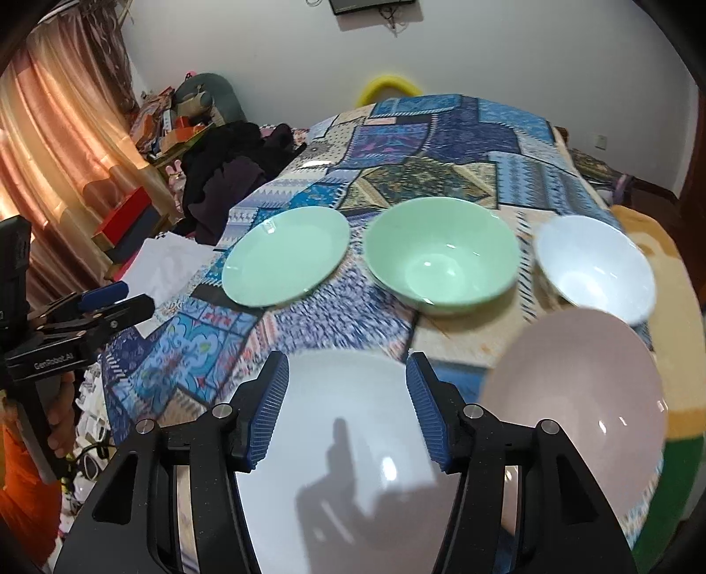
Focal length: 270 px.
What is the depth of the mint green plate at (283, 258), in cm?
35.5
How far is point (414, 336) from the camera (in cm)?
21.6
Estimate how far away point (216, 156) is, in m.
0.641
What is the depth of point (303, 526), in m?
0.138
